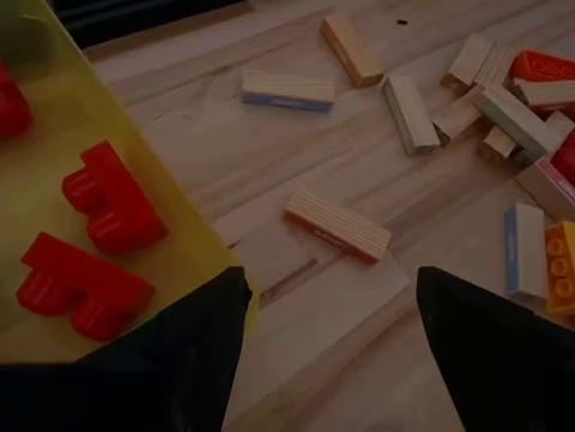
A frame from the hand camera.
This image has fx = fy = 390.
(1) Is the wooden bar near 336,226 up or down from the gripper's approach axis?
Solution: Down
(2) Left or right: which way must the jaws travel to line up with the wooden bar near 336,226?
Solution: Right
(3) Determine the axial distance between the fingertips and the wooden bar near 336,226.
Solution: 157 mm
